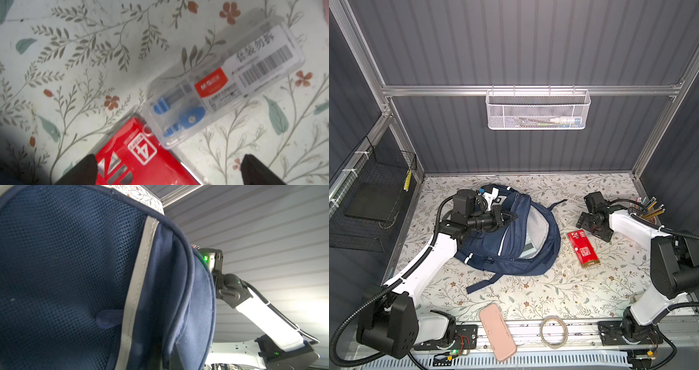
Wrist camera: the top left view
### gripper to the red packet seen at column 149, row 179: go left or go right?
left

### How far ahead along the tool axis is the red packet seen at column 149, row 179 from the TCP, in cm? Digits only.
2.4

